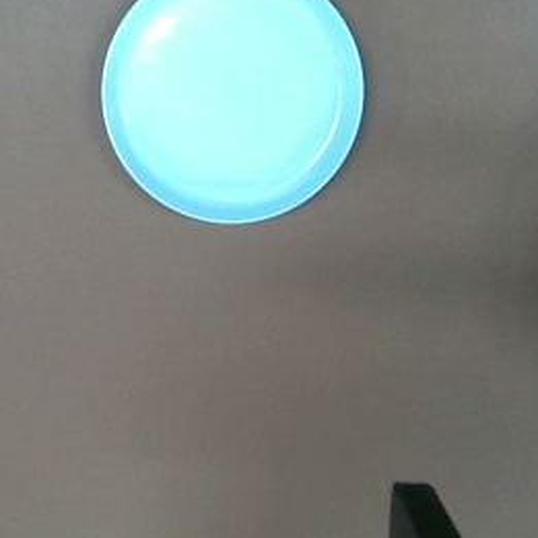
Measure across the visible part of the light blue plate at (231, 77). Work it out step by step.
Real size: about 18.6 cm
Edges: (103, 106), (361, 77)
Apparent size = sqrt((361 - 103)^2 + (106 - 77)^2) = 260 px
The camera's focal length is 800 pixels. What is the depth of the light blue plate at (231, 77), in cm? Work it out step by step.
Depth = focal length * real size / apparent size = 800 * 18.6 / 260 = 57.2 cm
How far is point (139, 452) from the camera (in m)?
0.647
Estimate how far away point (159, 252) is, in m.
0.613
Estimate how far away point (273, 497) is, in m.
0.651
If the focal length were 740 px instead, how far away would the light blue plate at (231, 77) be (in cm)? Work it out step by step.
Depth = focal length * real size / apparent size = 740 * 18.6 / 260 = 52.9 cm
